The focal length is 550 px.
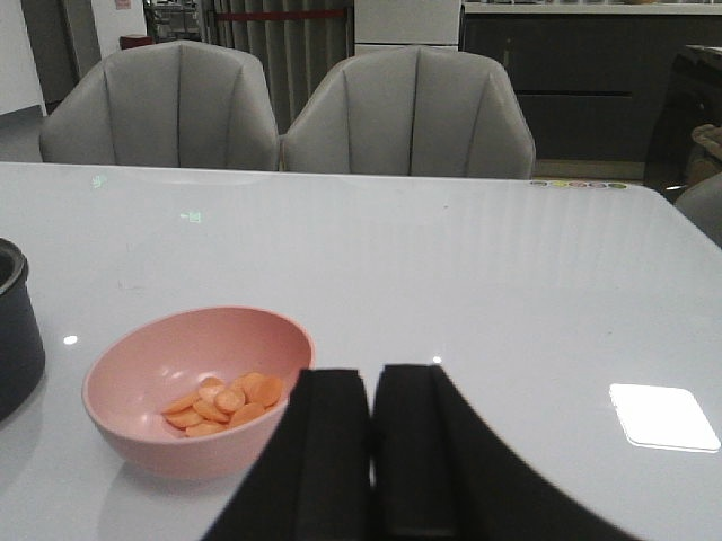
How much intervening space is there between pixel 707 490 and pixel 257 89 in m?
1.02

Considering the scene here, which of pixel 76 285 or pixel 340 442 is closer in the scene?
pixel 340 442

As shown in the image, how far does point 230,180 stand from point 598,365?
24.07 inches

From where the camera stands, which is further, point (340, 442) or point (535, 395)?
point (535, 395)

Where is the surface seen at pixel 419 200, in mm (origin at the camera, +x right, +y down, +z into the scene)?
(87, -81, 782)

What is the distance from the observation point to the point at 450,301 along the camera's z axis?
20.63 inches

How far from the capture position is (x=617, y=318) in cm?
49.8

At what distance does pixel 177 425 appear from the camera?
0.36 meters

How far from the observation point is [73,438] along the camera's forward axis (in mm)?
363

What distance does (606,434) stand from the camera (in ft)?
1.20

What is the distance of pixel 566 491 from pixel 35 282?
1.679ft

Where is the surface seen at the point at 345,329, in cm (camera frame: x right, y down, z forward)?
(-1.0, 6.3, 48.0)

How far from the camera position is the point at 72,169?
916 millimetres

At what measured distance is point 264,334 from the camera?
0.39 meters

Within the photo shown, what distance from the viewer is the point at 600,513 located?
0.31m

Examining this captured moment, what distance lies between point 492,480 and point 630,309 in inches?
19.40

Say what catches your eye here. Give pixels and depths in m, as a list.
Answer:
- bowl (197, 389): 0.383 m

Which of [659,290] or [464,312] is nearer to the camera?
[464,312]
